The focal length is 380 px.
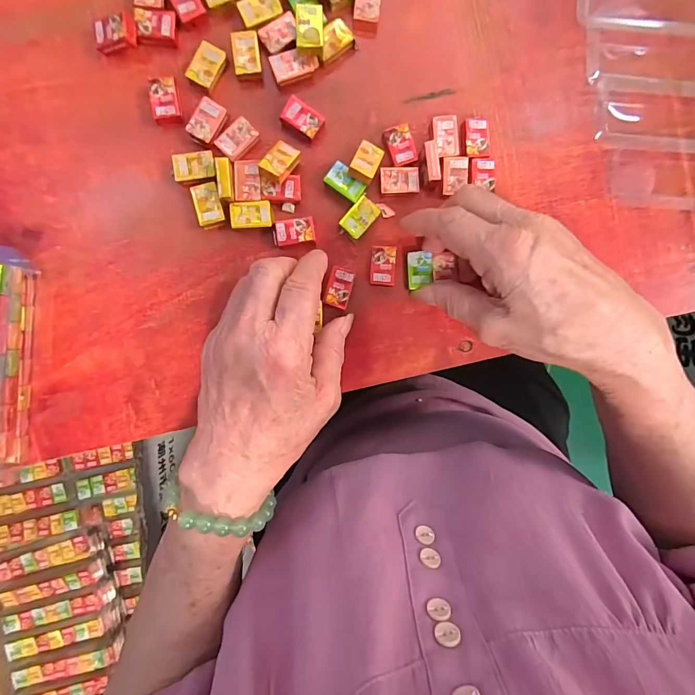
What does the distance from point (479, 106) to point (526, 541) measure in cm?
27.8

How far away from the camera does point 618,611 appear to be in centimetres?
18.5

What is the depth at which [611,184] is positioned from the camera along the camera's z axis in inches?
10.45

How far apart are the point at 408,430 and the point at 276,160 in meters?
0.244

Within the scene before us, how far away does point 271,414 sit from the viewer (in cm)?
19.7

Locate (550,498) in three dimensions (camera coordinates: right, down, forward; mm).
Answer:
(128, 95, 240)

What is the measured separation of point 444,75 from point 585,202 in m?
0.130

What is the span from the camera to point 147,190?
249 millimetres

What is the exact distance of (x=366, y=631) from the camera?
19.1cm

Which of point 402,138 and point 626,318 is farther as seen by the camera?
point 402,138

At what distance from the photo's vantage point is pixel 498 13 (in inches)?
10.19

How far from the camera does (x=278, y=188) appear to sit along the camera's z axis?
247mm

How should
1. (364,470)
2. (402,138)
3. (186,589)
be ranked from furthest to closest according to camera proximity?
(364,470)
(402,138)
(186,589)

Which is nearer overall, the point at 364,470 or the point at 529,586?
the point at 529,586

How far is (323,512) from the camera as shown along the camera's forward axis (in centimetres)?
26.1

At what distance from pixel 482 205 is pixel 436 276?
5.6cm

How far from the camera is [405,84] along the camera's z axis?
256 millimetres

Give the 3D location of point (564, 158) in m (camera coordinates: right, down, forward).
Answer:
(0.150, -0.131, 0.265)

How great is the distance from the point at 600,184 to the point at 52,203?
36.8 centimetres

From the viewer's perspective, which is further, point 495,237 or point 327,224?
point 327,224

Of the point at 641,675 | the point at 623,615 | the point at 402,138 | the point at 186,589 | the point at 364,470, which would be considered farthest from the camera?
the point at 364,470

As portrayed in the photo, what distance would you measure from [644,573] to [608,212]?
8.83 inches

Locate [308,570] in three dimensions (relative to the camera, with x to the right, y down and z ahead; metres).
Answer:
(-0.023, 0.134, 0.229)
